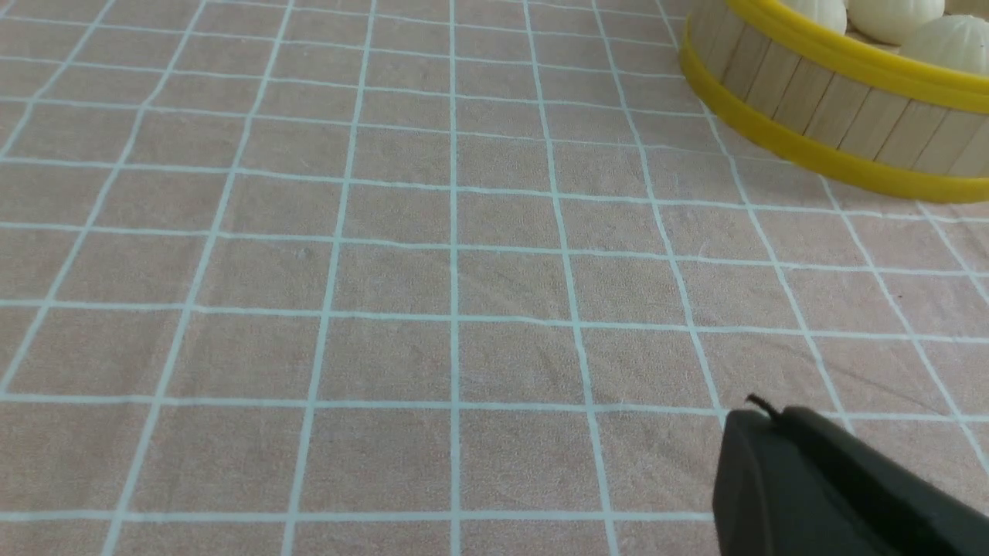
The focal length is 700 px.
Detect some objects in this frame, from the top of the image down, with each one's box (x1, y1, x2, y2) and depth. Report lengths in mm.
1. yellow-rimmed wooden basket: [680, 0, 989, 203], 340 mm
2. white round vegetable: [899, 15, 989, 76], 355 mm

